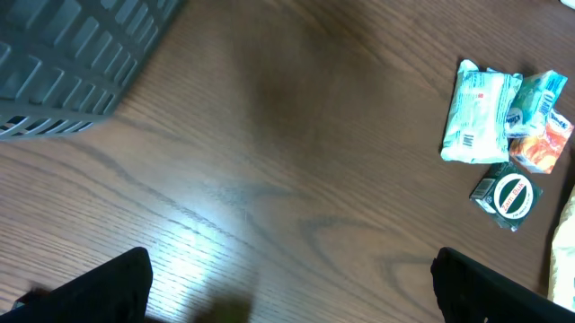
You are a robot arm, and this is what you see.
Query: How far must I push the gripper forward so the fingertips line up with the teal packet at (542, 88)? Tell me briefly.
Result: Something like 26.4 centimeters.
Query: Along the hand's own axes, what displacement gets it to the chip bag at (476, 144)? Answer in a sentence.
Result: Shift 22.2 centimeters to the right, 6.1 centimeters down and 24.8 centimeters forward.
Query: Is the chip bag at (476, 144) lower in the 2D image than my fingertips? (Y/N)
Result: N.
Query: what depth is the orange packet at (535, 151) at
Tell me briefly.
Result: I'd estimate 35.4 centimeters.
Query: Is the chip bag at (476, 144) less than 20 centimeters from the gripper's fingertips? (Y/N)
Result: N.
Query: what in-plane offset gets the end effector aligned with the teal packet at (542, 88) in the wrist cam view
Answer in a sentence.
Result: Move 28.9 centimeters to the right and 0.3 centimeters up to align with the teal packet at (542, 88).
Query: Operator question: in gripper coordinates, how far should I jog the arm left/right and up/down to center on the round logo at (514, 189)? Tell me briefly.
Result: It's 27.7 centimeters to the right and 11.5 centimeters down.
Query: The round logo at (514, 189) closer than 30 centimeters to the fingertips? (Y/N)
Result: N.
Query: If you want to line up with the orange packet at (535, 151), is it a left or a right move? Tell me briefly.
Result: Hmm, right.
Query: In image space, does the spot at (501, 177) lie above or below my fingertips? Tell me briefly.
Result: The spot at (501, 177) appears above the fingertips in the image.
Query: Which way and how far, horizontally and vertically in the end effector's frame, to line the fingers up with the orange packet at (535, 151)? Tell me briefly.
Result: It's 30.2 centimeters to the right and 7.1 centimeters down.
